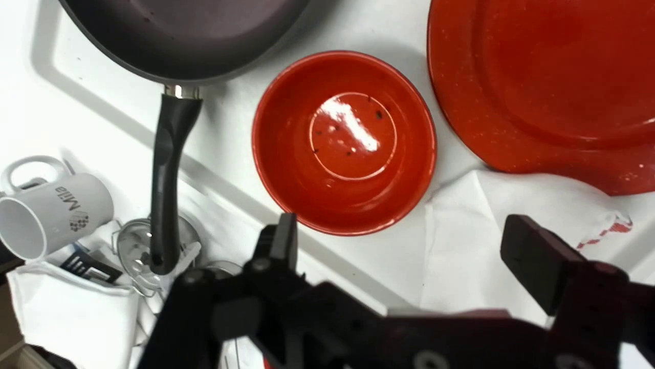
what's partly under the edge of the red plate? a white cloth
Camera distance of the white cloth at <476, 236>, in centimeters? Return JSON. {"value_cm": 35.2}
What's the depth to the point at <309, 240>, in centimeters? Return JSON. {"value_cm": 42.7}
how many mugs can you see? just one
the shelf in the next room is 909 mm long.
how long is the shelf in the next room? the shelf in the next room is 909 mm long.
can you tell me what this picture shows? a view from above of a red bowl, a red plate, a dark frying pan, a white mug and some white cloths on a white surface, with black gripper parts at the bottom.
